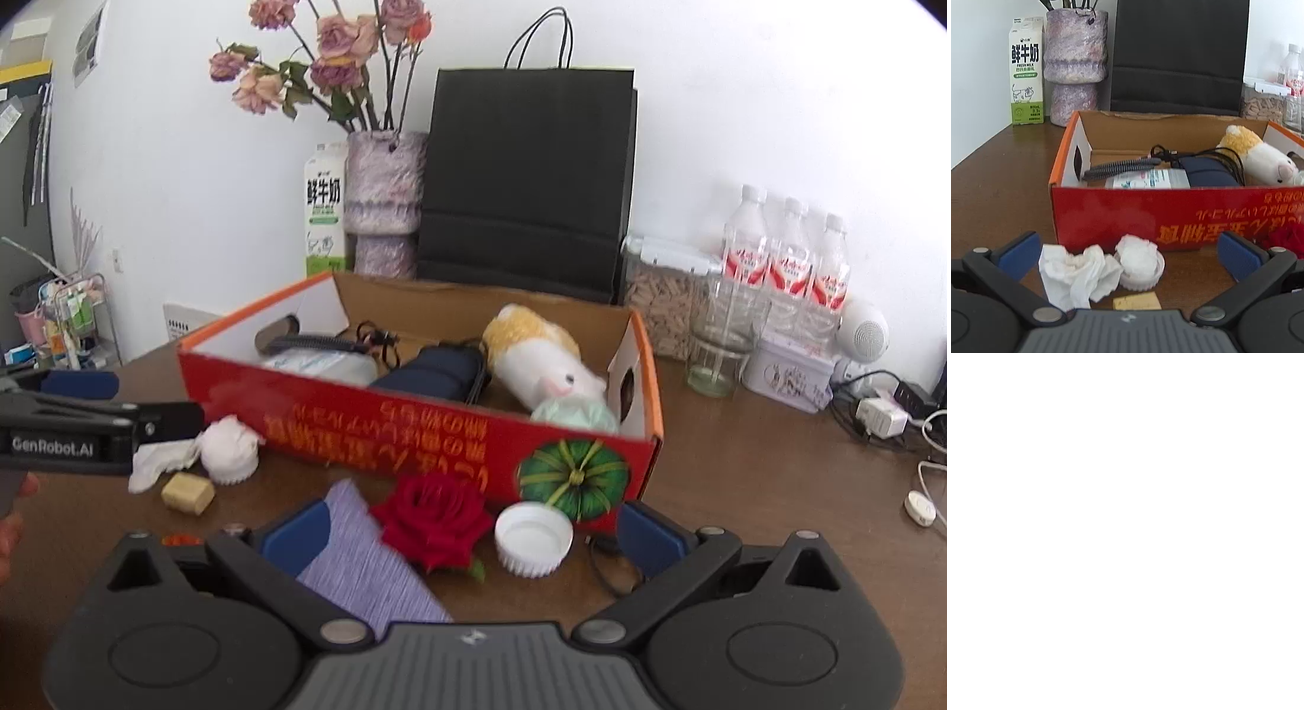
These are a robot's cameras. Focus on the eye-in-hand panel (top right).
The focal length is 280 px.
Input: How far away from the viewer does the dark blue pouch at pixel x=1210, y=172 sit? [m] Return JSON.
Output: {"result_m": 0.317}
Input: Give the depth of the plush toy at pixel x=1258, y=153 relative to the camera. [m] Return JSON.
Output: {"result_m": 0.328}
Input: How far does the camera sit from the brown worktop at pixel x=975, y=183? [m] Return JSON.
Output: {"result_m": 0.342}
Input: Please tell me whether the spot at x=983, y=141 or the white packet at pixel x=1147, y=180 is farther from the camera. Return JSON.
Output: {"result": "spot at x=983, y=141"}
